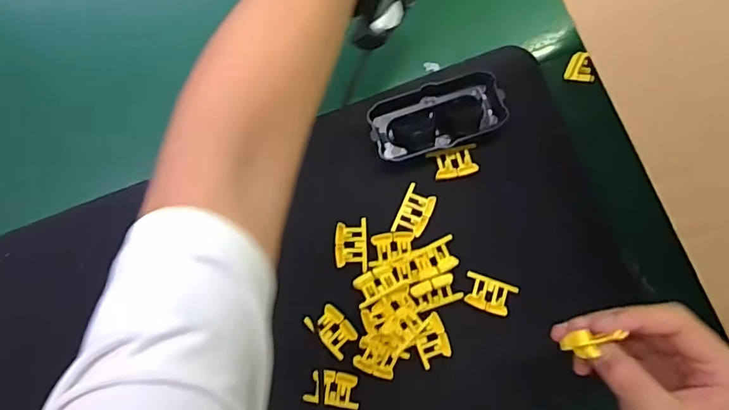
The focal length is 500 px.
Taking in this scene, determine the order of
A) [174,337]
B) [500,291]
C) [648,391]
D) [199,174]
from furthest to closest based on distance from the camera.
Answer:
[500,291], [648,391], [199,174], [174,337]

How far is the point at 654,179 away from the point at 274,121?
0.236 metres

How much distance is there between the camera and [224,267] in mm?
224

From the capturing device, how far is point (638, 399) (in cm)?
28.8

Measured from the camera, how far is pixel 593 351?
0.949ft

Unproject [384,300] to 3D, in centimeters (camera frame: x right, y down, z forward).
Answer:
(1.6, 7.9, 41.4)

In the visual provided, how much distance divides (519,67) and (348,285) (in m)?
0.240

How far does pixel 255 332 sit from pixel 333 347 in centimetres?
18.9

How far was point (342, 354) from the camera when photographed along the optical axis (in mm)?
416

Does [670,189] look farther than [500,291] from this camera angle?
No

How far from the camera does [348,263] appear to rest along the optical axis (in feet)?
1.385

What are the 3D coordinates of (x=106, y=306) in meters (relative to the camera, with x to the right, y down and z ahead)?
(-0.112, 0.044, 0.217)

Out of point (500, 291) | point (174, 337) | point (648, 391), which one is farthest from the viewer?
point (500, 291)

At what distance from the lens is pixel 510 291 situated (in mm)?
422

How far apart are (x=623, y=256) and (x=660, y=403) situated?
174mm

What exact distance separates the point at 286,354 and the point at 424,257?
0.140 m

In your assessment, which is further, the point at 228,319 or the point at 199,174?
the point at 199,174

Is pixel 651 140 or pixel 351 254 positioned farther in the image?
pixel 351 254

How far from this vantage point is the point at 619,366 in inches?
11.60

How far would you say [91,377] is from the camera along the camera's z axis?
199mm

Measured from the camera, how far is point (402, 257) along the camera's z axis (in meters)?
0.419

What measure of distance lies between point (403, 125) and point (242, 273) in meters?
0.241

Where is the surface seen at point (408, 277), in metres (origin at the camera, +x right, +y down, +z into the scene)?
(0.037, 0.061, 0.418)
